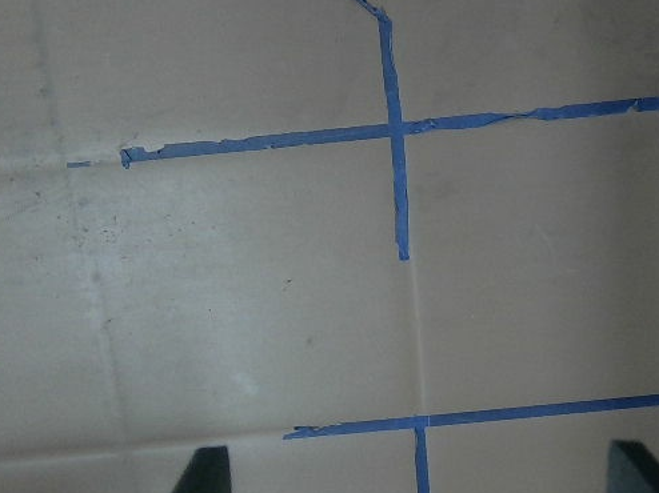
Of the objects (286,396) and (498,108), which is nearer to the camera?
(498,108)

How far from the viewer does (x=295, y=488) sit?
20.83 inches

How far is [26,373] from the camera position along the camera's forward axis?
52.0cm

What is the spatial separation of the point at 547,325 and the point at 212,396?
27.7 cm

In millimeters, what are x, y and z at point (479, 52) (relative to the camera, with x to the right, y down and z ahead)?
(110, -142, 441)

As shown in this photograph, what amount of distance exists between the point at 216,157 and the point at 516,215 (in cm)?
23.3

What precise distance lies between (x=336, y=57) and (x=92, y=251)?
240 millimetres

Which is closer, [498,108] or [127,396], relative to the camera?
[498,108]

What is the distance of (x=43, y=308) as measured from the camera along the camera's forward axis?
50.7cm

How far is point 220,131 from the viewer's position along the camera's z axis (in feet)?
1.529

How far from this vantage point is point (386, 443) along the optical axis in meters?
0.515

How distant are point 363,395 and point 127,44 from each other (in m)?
0.324

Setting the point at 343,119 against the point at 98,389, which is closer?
the point at 343,119

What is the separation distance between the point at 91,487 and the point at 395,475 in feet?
0.842

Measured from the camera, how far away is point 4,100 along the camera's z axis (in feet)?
1.547

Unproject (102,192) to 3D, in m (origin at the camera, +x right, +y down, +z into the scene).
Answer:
(-0.173, -0.041, 0.482)

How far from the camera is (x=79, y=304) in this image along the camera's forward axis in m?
0.504

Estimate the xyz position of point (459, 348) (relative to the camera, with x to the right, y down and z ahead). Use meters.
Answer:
(0.105, 0.082, 0.492)

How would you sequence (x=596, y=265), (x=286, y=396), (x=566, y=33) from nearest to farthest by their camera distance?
(x=566, y=33)
(x=596, y=265)
(x=286, y=396)

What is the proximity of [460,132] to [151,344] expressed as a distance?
296mm

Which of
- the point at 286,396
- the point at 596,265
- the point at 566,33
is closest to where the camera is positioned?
the point at 566,33

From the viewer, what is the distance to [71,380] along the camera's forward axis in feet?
1.703

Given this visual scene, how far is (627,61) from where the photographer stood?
43.6 centimetres
